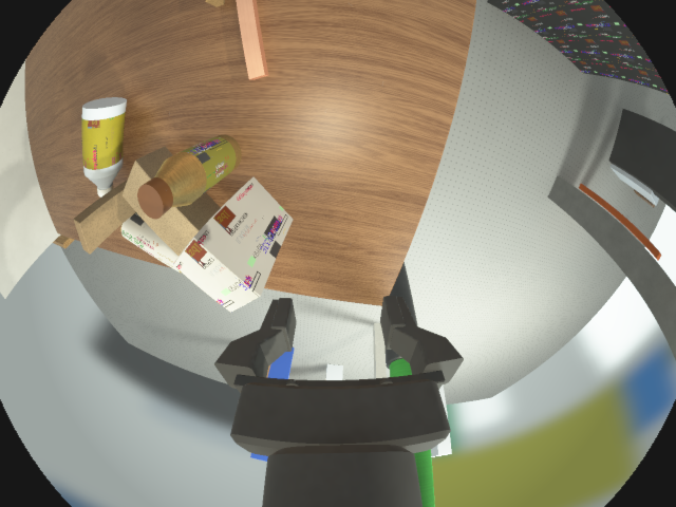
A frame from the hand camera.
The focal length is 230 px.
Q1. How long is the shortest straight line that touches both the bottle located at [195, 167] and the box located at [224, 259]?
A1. 22mm

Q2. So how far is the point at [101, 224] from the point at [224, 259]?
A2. 221mm

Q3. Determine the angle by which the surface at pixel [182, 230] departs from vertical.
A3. 90 degrees

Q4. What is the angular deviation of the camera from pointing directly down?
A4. 38 degrees

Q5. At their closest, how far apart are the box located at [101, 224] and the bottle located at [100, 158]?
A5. 21mm

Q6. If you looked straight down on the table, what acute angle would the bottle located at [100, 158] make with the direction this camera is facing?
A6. 21 degrees

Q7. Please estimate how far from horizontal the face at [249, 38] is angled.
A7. 0 degrees

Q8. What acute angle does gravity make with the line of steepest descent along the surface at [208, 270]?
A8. 90 degrees

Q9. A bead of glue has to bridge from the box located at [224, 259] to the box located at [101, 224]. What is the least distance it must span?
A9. 158mm

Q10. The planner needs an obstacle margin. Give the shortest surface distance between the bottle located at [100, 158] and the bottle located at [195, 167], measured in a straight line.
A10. 146mm

